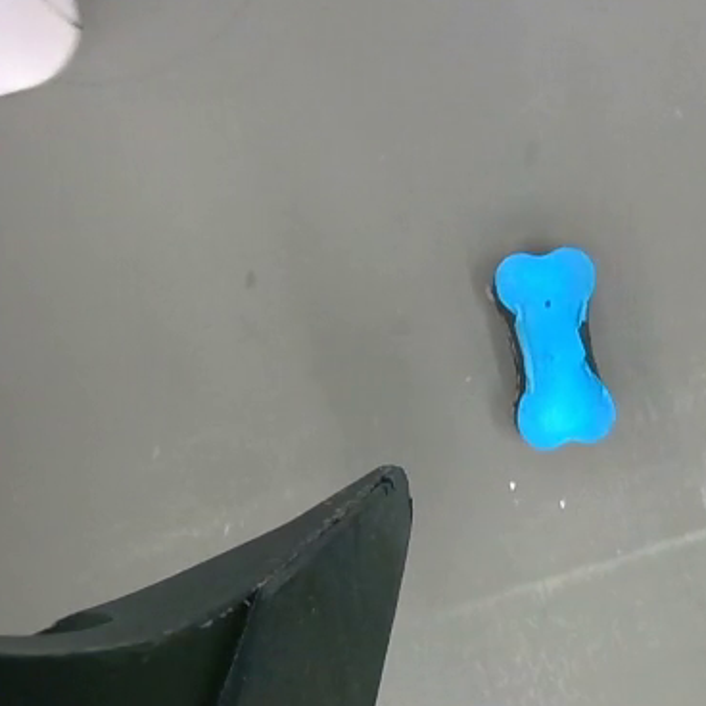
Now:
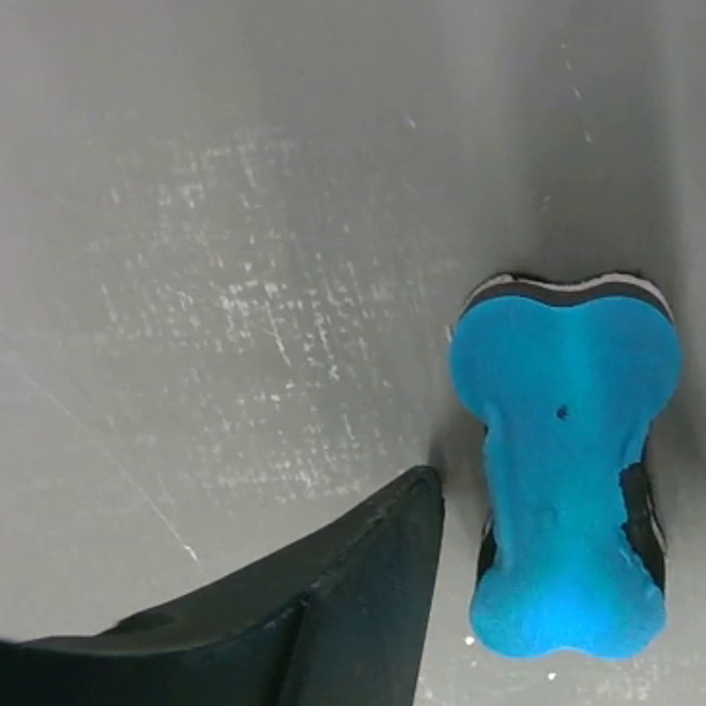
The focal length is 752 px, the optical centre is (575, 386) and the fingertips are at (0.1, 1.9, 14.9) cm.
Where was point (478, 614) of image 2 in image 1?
[522, 420]
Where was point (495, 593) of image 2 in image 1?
[529, 406]
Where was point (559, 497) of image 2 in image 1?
[552, 348]
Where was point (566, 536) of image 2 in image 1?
[558, 369]
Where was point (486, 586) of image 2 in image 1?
[523, 402]
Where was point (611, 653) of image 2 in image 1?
[592, 436]
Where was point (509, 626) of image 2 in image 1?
[538, 426]
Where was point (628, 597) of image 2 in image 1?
[594, 399]
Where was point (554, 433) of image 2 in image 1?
[545, 315]
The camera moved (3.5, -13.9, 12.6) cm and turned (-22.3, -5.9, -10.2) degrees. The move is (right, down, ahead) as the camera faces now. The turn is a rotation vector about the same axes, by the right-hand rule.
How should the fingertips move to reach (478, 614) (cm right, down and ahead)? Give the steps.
In image 1: (522, 420)
Lens distortion: small
Corrected for the turn = (522, 420) rotated by (22.3, 5.9, 10.2) degrees = (621, 115)
Shift in y = 115 - 614 = -499 px
Pixels from centre = 115 - 386 = -271 px
Depth = (focal length · move down - pixels from centre · move ahead) / shift = (752 · (-13.9) - (-271) · 12.6) / (-499) = (-10452.8 - (-3414.6)) / (-499) = -7038.2 / (-499) = 14.1 cm
Right of the camera = (x - centre x) · depth / focal length = (478 - 575) · 14.1 / 752 = -1.8 cm
Down from the camera = (y - centre y) · depth / focal length = (614 - 386) · 14.1 / 752 = 4.3 cm
From the fingertips = (right, down, depth) - fingertips = (-1.8, 4.3, 14.1) - (0.1, 1.9, 14.9) = (-1.9, 2.4, -0.8) cm
Between the fingers? yes
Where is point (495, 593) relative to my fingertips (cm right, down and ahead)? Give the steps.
In image 1: (529, 406)
Lens distortion: small
Corrected for the turn = (529, 406) rotated by (22.3, 5.9, 10.2) degrees = (631, 100)
Shift in y = 100 - 593 = -493 px
Pixels from centre = 100 - 386 = -286 px
Depth = (focal length · move down - pixels from centre · move ahead) / shift = (752 · (-13.9) - (-286) · 12.6) / (-493) = (-10452.8 - (-3603.6)) / (-493) = -6849.2 / (-493) = 13.9 cm
Right of the camera = (x - centre x) · depth / focal length = (495 - 575) · 13.9 / 752 = -1.5 cm
Down from the camera = (y - centre y) · depth / focal length = (593 - 386) · 13.9 / 752 = 3.8 cm
From the fingertips = (right, down, depth) - fingertips = (-1.5, 3.8, 13.9) - (0.1, 1.9, 14.9) = (-1.6, 1.9, -1.0) cm
Between the fingers? yes
